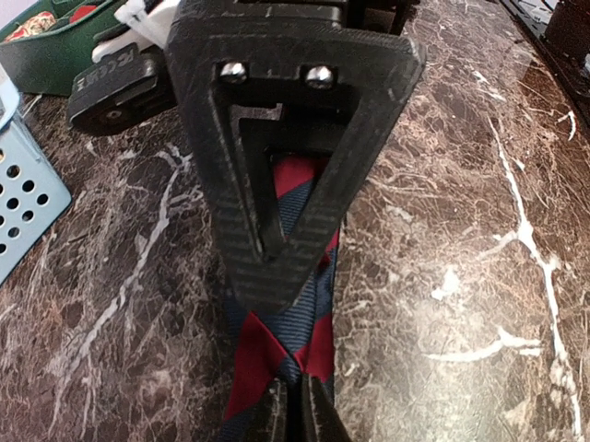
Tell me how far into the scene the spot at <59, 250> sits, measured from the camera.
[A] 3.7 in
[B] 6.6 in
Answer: [B] 6.6 in
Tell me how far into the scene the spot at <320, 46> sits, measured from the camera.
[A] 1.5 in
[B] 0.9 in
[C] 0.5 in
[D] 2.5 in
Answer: [D] 2.5 in
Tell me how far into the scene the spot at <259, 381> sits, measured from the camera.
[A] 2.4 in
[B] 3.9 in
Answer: [B] 3.9 in
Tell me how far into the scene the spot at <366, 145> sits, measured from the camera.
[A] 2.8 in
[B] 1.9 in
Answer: [A] 2.8 in
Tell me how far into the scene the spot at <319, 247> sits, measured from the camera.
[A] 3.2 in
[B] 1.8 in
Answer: [A] 3.2 in
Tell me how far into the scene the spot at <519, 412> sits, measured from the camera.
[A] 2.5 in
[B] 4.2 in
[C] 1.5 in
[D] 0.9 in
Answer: [B] 4.2 in
